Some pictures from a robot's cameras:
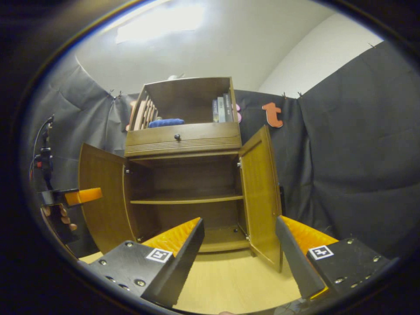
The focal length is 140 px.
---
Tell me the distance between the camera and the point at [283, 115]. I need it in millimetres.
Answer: 1143 millimetres
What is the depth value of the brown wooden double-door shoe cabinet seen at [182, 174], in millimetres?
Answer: 903 millimetres
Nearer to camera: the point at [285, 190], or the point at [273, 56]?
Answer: The point at [285, 190]
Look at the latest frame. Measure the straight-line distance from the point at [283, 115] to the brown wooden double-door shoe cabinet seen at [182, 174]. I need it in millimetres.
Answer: 1063 millimetres
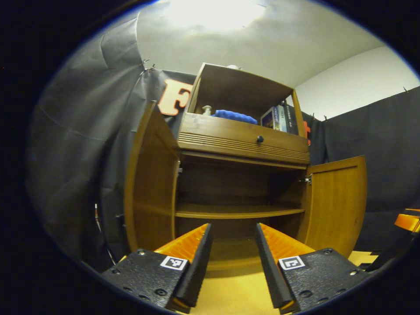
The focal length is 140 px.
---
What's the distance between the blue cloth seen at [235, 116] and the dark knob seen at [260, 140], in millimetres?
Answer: 144 millimetres
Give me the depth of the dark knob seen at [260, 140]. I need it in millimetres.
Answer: 445 millimetres
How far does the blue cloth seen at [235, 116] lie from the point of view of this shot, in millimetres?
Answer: 500 millimetres
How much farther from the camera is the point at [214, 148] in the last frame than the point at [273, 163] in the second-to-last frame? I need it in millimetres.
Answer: 104 millimetres
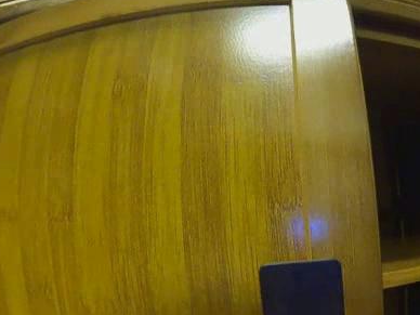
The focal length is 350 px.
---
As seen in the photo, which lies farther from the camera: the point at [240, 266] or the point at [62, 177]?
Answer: The point at [62, 177]
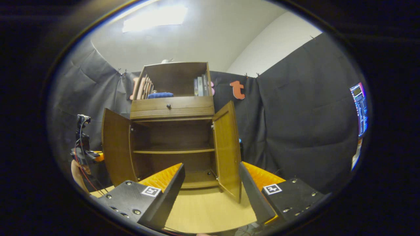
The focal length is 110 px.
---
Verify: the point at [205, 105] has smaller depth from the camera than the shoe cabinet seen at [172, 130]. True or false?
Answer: True
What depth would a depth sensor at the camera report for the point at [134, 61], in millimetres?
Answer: 1763 millimetres
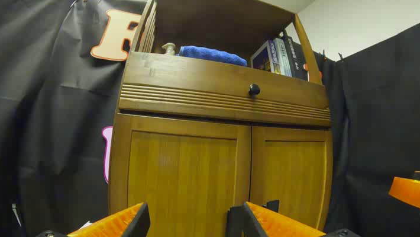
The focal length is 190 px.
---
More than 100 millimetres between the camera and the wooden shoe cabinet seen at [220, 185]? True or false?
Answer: True
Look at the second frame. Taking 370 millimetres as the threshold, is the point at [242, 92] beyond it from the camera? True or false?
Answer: True
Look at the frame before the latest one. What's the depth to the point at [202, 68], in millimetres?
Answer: 894 millimetres
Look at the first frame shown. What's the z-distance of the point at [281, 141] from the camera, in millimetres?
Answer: 1050 millimetres
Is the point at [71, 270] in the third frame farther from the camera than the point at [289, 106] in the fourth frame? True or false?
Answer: False
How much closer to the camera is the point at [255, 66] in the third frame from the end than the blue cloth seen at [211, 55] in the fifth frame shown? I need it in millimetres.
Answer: 257 millimetres
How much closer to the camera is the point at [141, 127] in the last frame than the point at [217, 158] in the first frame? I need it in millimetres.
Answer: 381 millimetres
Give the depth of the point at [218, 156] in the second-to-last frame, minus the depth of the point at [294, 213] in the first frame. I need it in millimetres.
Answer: -299 millimetres
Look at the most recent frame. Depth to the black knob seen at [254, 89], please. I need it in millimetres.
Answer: 384 millimetres
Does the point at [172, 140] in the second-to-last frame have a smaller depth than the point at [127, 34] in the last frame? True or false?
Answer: False
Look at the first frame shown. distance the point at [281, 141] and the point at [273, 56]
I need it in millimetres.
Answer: 2061 millimetres
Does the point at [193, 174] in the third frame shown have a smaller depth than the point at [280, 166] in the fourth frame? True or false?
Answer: True
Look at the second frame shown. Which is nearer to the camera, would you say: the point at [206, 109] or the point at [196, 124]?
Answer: The point at [196, 124]
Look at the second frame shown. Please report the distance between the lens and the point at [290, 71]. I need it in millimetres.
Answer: 1646 millimetres
